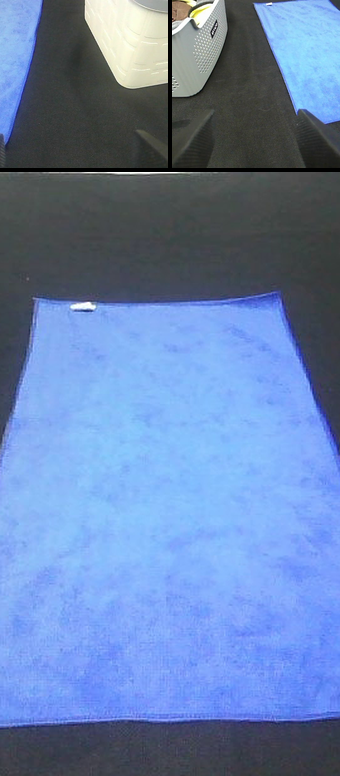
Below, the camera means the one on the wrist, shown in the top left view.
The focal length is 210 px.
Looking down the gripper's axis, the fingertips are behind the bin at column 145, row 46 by 9in.
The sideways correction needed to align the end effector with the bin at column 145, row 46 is 5in to the right.
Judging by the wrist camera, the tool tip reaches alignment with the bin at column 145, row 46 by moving up.
